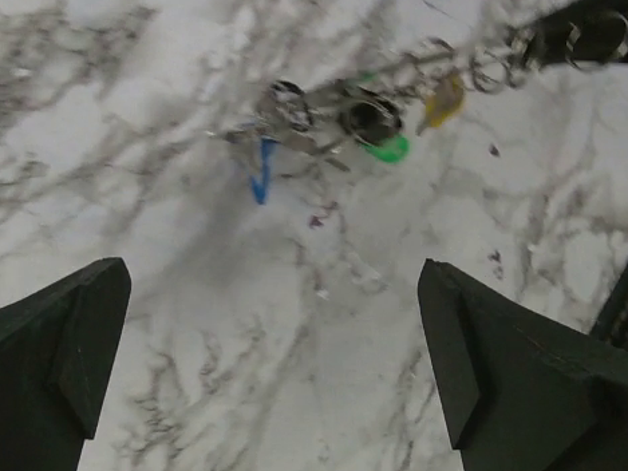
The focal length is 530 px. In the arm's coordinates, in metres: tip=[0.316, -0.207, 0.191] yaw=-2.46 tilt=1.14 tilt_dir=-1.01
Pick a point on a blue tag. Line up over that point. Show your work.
Blue tag: pixel (260, 185)
Going straight down, the gripper lands at: (207, 309)
Error right in the image ≈ 0.030 m
Error up in the image ≈ 0.078 m
Image right, in the arm's axes = (cos(yaw), sin(yaw)) = (cos(-2.46), sin(-2.46)) = (-0.777, -0.630)
Image up, in the arm's axes = (-sin(yaw), cos(yaw)) = (0.630, -0.777)
Move = error right × image right + error up × image up = 0.030 × (-0.777, -0.630) + 0.078 × (0.630, -0.777) = (0.026, -0.080) m
New position = tip + move = (0.316, -0.207) + (0.026, -0.080) = (0.342, -0.287) m
Distance to move = √(0.026² + (-0.080)²) = 0.084 m
Already lined up (within 0.02 m)? 0.084 ≥ 0.02, so no
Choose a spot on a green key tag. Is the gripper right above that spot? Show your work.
Green key tag: pixel (391, 154)
Going straight down, the gripper lands at: (207, 309)
Error right in the image ≈ 0.122 m
Error up in the image ≈ 0.107 m
Image right, in the arm's axes = (cos(yaw), sin(yaw)) = (cos(-2.46), sin(-2.46)) = (-0.777, -0.630)
Image up, in the arm's axes = (-sin(yaw), cos(yaw)) = (0.630, -0.777)
Move = error right × image right + error up × image up = 0.122 × (-0.777, -0.630) + 0.107 × (0.630, -0.777) = (-0.027, -0.160) m
New position = tip + move = (0.316, -0.207) + (-0.027, -0.160) = (0.289, -0.367) m
Distance to move = √((-0.027)² + (-0.160)²) = 0.162 m
Lined up (within 0.02 m)? 0.162 ≥ 0.02, so no
